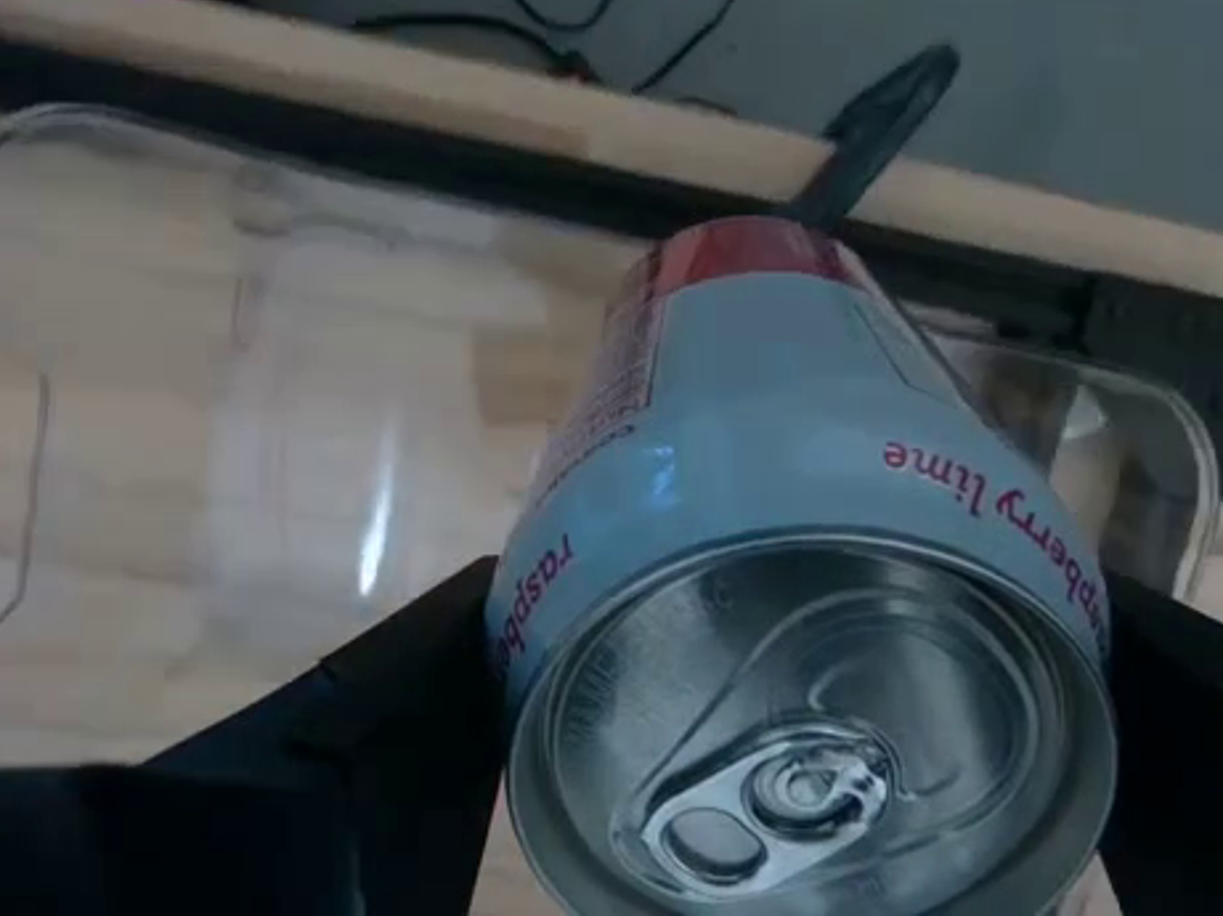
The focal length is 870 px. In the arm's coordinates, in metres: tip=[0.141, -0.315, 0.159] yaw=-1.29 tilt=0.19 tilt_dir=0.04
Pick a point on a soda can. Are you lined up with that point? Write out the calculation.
Soda can: pixel (799, 611)
Going straight down, the gripper lands at: (763, 588)
Offset right in the image ~ -0.001 m
Offset up in the image ~ 0.010 m, after correcting for the viewing angle (in raw pixels, the point is below the landing spot)
Image right, in the arm's axes = (cos(yaw), sin(yaw)) = (cos(-1.29), sin(-1.29)) = (0.277, -0.961)
Image up, in the arm's axes = (-sin(yaw), cos(yaw)) = (0.961, 0.277)
Move = offset right * image right + offset up * image up = -0.001 * (0.277, -0.961) + 0.010 * (0.961, 0.277) = (0.009, 0.004) m
New position = tip + move = (0.141, -0.315) + (0.009, 0.004) = (0.150, -0.311) m
Length of the move = sqrt(0.009**2 + 0.004**2) = 0.010 m
Lined up (within 0.02 m)? 0.010 < 0.02, so yes
